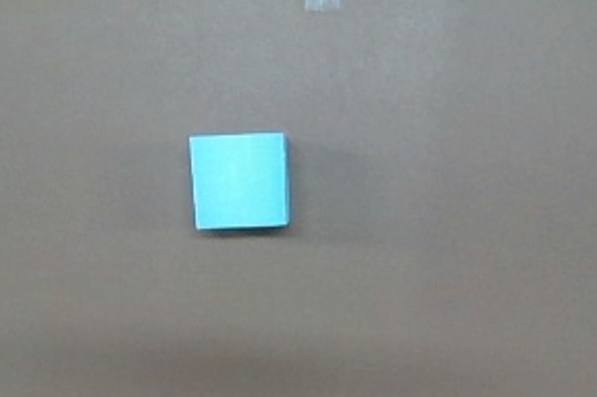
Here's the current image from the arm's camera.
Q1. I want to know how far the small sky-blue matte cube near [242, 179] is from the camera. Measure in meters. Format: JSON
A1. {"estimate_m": 0.533}

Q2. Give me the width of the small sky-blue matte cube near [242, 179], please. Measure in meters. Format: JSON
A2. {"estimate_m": 0.063}

